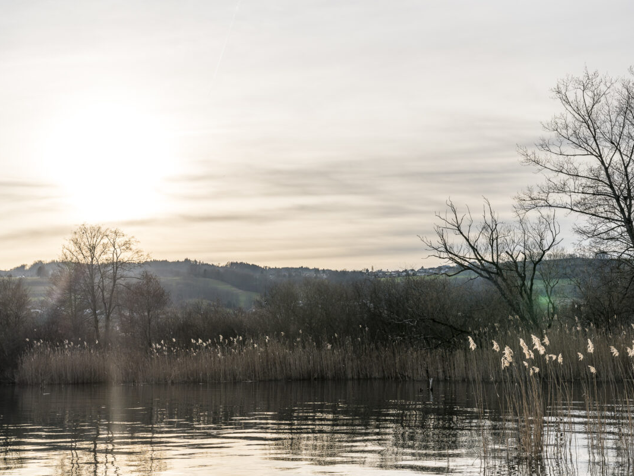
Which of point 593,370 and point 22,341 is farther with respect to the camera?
point 22,341

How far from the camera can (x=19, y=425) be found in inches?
687

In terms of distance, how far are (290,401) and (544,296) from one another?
4767cm

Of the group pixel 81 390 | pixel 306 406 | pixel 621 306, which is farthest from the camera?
pixel 621 306

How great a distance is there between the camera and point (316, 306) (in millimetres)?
39445

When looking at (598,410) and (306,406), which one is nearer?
(598,410)

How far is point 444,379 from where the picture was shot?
93.7 ft

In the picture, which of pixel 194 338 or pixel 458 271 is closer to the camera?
pixel 458 271

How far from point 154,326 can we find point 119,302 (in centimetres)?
1632

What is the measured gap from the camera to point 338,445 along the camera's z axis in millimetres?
12722

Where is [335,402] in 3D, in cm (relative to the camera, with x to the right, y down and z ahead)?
(52, 463, 2109)

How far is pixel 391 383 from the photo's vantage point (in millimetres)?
28576

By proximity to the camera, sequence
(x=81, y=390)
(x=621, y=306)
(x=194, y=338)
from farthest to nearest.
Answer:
(x=194, y=338)
(x=621, y=306)
(x=81, y=390)

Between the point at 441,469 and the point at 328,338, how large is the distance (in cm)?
2733

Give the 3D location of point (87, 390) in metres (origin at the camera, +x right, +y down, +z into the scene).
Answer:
(-8.93, 5.92, 29.25)

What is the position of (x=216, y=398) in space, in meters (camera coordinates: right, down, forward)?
(-3.11, 4.97, 23.27)

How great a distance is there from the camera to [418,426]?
15.0 meters

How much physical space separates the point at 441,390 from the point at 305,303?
1693cm

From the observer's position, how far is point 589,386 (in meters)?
19.1

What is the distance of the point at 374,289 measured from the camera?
37016 millimetres

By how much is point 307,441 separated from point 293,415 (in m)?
4.67

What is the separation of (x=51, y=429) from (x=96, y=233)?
4458cm

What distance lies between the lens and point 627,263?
1400 inches
